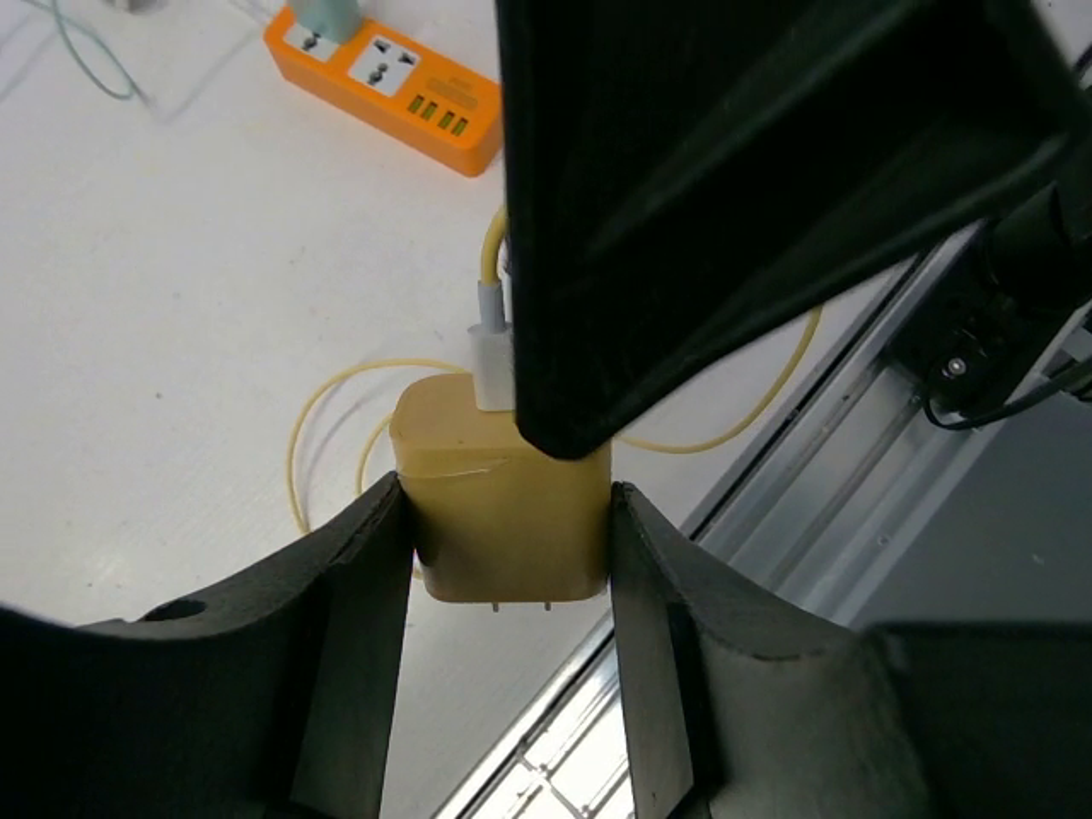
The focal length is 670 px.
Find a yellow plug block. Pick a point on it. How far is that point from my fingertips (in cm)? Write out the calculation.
Where the fingertips would meet: at (516, 493), depth: about 14.9 cm
Yellow plug block: at (509, 516), depth: about 12.5 cm
Forward = object depth - fingertip depth = 12.5 - 14.9 = -2.4 cm
Right of the fingertips: about 0.0 cm
Down from the fingertips: about 0.1 cm
Straight-line distance = sqrt(forward^2 + right^2 + down^2) = sqrt((-2.4)^2 + 0.0^2 + 0.1^2) = 2.4 cm
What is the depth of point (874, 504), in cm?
37.2
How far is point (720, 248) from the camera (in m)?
0.09
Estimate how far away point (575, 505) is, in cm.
12.4
